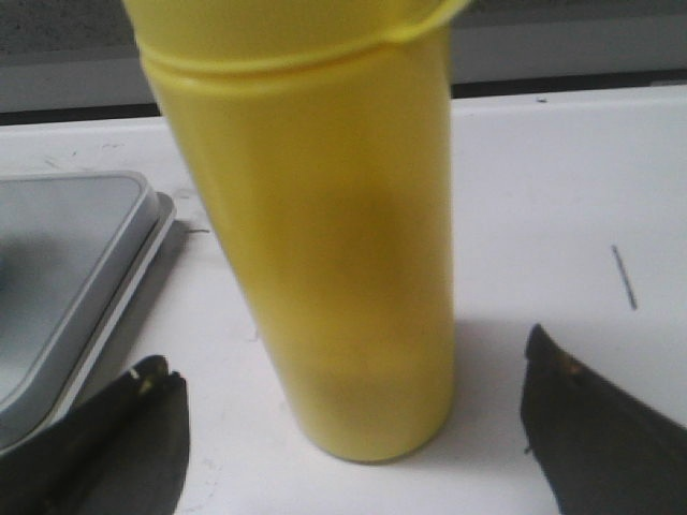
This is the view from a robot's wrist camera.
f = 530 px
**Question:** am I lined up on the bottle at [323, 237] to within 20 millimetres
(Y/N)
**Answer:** N.

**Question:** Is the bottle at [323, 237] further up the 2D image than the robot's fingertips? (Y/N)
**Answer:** Y.

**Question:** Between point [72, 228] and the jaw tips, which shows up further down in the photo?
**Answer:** The jaw tips.

